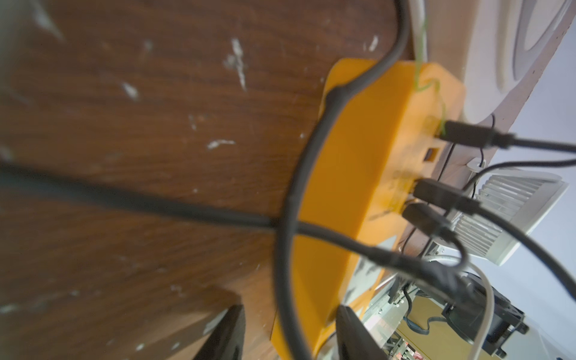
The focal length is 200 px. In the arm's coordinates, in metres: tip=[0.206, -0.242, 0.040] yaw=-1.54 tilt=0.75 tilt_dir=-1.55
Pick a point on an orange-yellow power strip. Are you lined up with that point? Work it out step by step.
Orange-yellow power strip: pixel (376, 174)
Spot straight below the gripper: (267, 284)
Gap right in the image ~ 0.030 m
Gap up in the image ~ 0.059 m
Image right, in the arm's axes = (cos(yaw), sin(yaw)) = (cos(-1.54), sin(-1.54)) = (0.031, -1.000)
Image up, in the arm's axes = (-sin(yaw), cos(yaw)) = (1.000, 0.031)
Move = gap right * image right + gap up * image up = 0.030 * (0.031, -1.000) + 0.059 * (1.000, 0.031) = (0.060, -0.028) m
Goal = tip + move = (0.206, -0.242) + (0.060, -0.028) = (0.266, -0.270) m
Distance to move = sqrt(0.060**2 + (-0.028)**2) = 0.066 m
Lined up (within 0.02 m)? 0.066 >= 0.02, so no
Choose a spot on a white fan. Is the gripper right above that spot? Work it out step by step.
White fan: pixel (519, 194)
Spot straight below the gripper: (267, 284)
Gap right in the image ~ 0.332 m
Gap up in the image ~ -0.031 m (measured in the arm's xy plane; from this camera angle, the point appears above the landing spot)
Image right, in the arm's axes = (cos(yaw), sin(yaw)) = (cos(-1.54), sin(-1.54)) = (0.031, -1.000)
Image up, in the arm's axes = (-sin(yaw), cos(yaw)) = (1.000, 0.031)
Move = gap right * image right + gap up * image up = 0.332 * (0.031, -1.000) + (-0.031) * (1.000, 0.031) = (-0.021, -0.333) m
Goal = tip + move = (0.206, -0.242) + (-0.021, -0.333) = (0.185, -0.575) m
Distance to move = sqrt((-0.021)**2 + (-0.333)**2) = 0.334 m
Lined up (within 0.02 m)? 0.334 >= 0.02, so no
